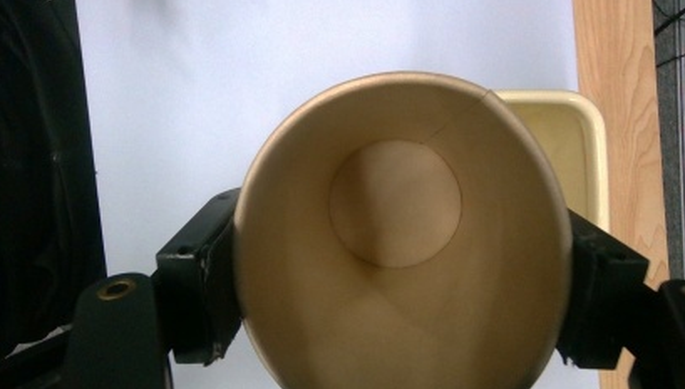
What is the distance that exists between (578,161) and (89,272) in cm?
46.2

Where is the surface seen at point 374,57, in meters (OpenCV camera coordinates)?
(0.032, -0.138, 0.368)

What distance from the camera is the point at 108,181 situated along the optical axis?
370 millimetres

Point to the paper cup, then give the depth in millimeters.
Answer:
(402, 237), 140 millimeters

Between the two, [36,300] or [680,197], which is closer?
[36,300]

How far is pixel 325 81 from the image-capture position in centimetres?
36.8

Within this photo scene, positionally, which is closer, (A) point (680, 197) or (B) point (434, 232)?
(B) point (434, 232)

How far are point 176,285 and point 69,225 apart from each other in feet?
1.275

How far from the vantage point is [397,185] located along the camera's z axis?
135 mm

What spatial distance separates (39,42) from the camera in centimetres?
36.0

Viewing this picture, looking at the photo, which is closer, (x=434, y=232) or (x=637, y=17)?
(x=434, y=232)

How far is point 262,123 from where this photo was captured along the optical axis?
370 mm

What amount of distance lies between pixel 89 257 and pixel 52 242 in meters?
0.036

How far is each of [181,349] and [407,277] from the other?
3.12 inches

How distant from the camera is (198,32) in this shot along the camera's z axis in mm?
365

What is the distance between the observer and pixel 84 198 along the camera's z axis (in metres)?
0.368

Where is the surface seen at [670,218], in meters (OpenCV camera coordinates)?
(0.918, 0.068, 1.010)

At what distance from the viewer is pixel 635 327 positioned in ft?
0.214

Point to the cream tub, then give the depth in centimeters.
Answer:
(573, 151), 24.6 centimeters
